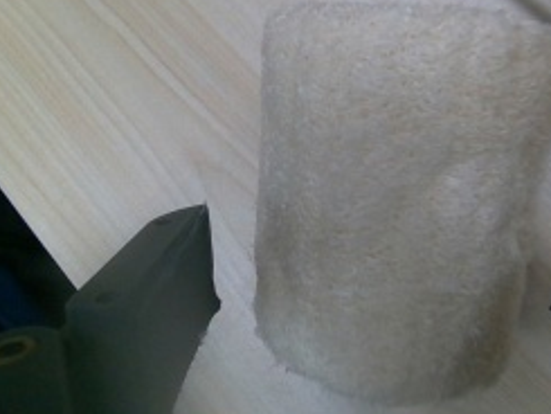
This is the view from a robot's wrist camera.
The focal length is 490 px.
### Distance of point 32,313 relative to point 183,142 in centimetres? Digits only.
15.4

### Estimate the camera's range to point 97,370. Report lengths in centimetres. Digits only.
6.9

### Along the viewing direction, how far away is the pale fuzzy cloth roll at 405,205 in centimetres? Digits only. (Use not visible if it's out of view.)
8.6

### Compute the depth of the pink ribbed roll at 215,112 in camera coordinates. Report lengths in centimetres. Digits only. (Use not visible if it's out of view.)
not visible

